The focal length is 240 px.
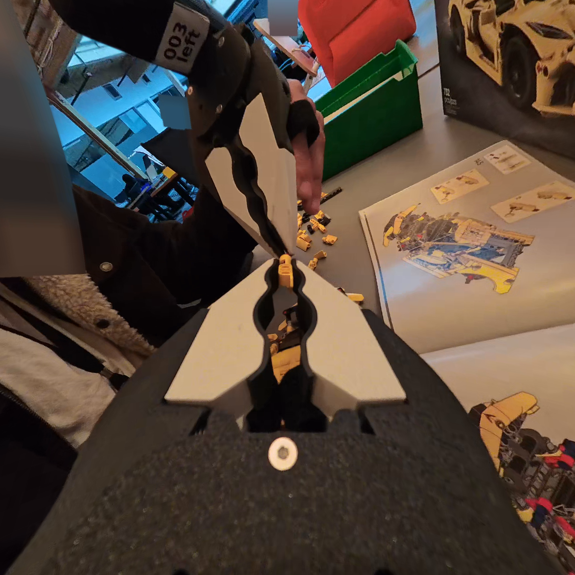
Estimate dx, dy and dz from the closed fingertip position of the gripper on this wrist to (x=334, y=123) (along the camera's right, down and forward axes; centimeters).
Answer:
(8.8, -28.6, 29.2)

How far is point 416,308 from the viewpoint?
0.222 meters

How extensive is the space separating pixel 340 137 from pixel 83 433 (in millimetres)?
606

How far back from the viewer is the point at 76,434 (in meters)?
0.287

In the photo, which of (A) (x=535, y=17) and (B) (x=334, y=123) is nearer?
(A) (x=535, y=17)

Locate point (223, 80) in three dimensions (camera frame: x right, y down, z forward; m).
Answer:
(-0.043, -0.141, 0.163)

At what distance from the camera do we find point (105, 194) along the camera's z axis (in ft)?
16.153

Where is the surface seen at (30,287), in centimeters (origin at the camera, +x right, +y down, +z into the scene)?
(-29.8, 0.0, 28.0)

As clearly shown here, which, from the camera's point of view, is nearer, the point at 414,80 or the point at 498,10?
the point at 498,10

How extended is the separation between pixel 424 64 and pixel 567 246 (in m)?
0.670

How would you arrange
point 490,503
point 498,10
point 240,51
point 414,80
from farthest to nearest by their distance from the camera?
point 414,80, point 498,10, point 240,51, point 490,503

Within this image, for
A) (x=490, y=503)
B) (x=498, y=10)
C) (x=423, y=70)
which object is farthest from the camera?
(x=423, y=70)

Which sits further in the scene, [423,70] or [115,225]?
[423,70]

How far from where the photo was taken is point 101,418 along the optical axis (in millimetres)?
60

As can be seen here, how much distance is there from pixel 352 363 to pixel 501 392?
0.475ft

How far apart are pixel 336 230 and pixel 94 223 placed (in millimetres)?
374

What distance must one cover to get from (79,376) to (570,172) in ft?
1.935

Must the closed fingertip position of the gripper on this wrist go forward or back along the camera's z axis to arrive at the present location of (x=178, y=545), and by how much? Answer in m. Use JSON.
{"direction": "back", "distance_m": 0.114}

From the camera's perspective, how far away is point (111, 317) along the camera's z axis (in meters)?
0.320

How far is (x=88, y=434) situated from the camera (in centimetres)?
29.4

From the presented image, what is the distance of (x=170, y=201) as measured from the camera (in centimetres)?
431.4

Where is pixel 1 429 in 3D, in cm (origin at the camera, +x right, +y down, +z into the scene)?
(-28.8, 14.2, 24.3)

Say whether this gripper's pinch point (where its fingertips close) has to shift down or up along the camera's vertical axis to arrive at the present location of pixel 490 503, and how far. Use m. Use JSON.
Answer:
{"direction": "down", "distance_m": 0.056}

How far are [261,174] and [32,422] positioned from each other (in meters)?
0.357

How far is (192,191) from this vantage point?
170.53 inches

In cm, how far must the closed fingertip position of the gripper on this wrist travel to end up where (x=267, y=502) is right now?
12.2

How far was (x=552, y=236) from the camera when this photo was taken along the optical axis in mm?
197
